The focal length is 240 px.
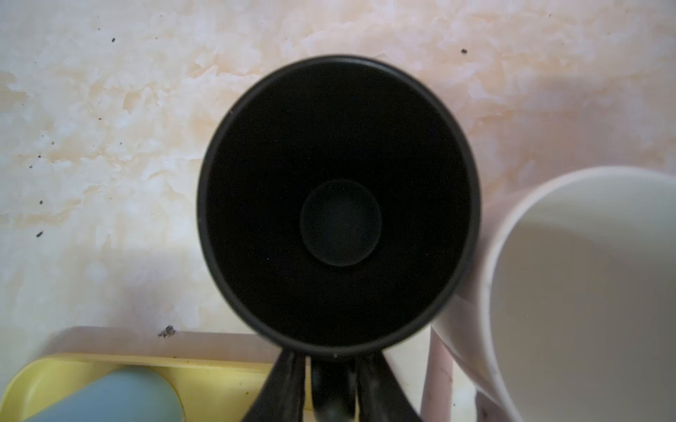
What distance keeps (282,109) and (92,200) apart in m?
0.203

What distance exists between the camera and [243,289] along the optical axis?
0.077 m

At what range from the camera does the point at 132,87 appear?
209 mm

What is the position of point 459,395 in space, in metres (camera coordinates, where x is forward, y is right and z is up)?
(0.149, 0.083, -0.115)

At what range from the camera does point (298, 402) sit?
7.2 cm

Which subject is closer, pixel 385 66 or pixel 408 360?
pixel 385 66

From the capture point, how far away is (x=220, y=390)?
15.8 centimetres

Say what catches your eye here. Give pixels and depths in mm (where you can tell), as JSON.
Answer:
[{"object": "black mug", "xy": [336, 200], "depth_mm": 164}, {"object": "pale mug", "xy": [585, 292]}]

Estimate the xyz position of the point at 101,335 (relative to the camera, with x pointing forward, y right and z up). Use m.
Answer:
(0.173, -0.166, -0.093)

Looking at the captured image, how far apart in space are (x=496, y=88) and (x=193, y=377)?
29.4cm

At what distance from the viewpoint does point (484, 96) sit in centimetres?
18.1

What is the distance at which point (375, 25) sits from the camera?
199 mm

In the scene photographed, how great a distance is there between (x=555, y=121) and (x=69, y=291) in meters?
0.385

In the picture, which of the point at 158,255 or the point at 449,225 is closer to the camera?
the point at 449,225

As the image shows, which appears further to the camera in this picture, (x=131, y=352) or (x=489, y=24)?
(x=489, y=24)

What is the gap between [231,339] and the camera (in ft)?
0.542

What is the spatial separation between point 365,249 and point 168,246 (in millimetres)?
149

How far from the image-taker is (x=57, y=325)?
6.98 inches
